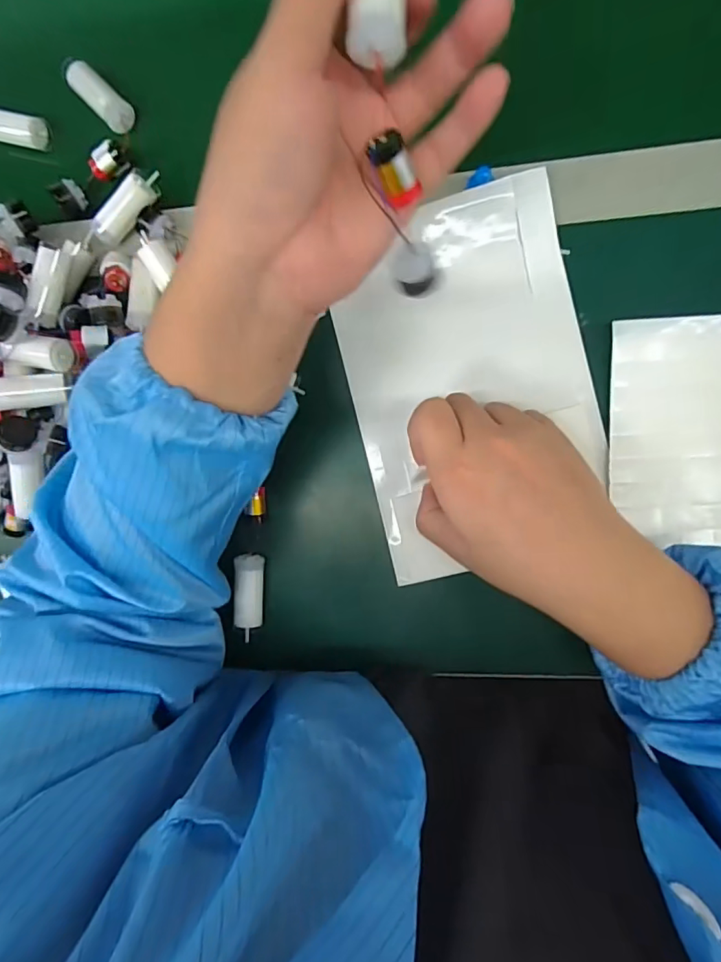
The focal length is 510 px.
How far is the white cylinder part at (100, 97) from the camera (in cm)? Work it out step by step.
Endpoints: (67, 64), (133, 129)
Physical size ~ 6.6 cm
Apparent size = sqrt((133 - 67)**2 + (129 - 64)**2) = 93 px
Distance from the camera = focal length * physical size / apparent size = 510 * 6.6 / 93 = 36.2 cm
